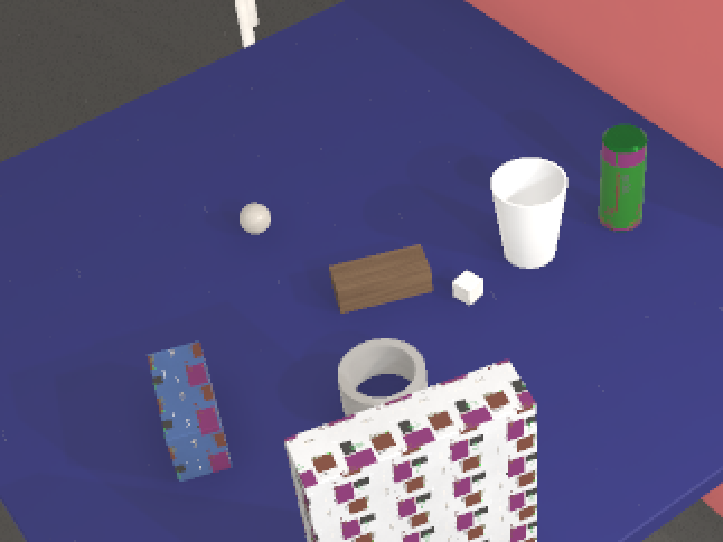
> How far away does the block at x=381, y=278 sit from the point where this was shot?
154 centimetres
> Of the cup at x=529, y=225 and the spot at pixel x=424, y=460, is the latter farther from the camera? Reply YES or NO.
NO
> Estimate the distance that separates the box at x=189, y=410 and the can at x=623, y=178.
59 centimetres
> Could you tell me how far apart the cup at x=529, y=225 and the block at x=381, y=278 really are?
19 centimetres
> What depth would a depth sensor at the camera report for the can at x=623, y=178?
154 centimetres
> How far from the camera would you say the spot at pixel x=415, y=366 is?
143 centimetres
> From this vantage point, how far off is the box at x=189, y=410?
138 centimetres
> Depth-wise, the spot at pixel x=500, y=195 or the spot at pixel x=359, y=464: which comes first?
the spot at pixel x=359, y=464
